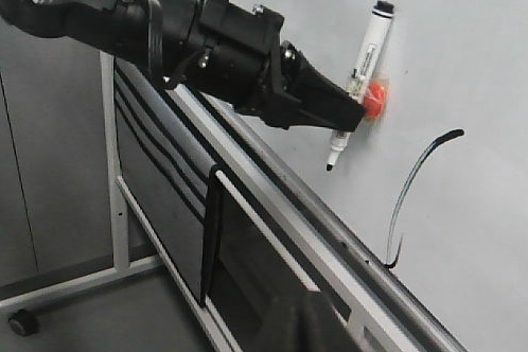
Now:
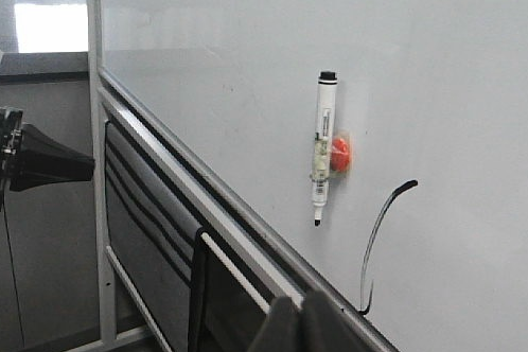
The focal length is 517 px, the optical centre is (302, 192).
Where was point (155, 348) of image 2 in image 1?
[167, 276]
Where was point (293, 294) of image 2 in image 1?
[312, 240]
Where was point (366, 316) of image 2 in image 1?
[392, 270]
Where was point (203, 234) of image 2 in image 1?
[217, 172]
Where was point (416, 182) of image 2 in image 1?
[461, 132]
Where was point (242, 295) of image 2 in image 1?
[257, 236]
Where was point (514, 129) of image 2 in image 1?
out of view
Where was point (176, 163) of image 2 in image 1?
[189, 95]
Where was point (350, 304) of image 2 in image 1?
[375, 257]
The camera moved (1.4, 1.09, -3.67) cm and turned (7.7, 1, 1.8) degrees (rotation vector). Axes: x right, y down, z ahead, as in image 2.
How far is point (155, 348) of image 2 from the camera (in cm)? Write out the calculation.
In image 1: (167, 276)
Lens distortion: small
Without the rotation = (167, 276) rotated by (-7.7, -1, -1.8) degrees = (157, 355)
Shift in y = 355 - 348 = 7 px, too small to triangulate
Estimated depth ~ 144.3 cm
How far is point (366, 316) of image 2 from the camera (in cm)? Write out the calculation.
In image 1: (392, 270)
Lens distortion: small
Without the rotation = (392, 270) rotated by (-7.7, -1, -1.8) degrees = (389, 340)
Shift in y = 340 - 316 = 24 px
Pixels from centre = 340 - 192 = 148 px
Depth = (focal length * move down - pixels from centre * move ahead) / shift = (517 * 1.09 - 148 * (-3.67)) / 24 = (563.53 - (-543.16)) / 24 = 1106.69 / 24 = 46.1 cm
